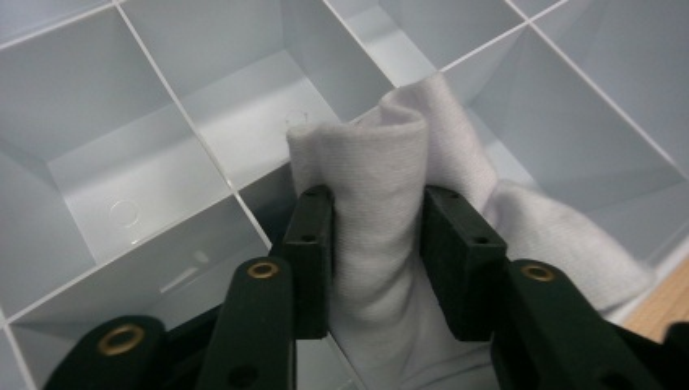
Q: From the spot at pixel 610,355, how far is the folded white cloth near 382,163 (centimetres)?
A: 5.8 centimetres
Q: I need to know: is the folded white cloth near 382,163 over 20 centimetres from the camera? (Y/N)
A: N
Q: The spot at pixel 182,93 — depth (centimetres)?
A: 28.0 centimetres
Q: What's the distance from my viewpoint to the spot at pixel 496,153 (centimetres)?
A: 30.4 centimetres
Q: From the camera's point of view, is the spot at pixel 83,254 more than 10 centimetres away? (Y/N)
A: Y
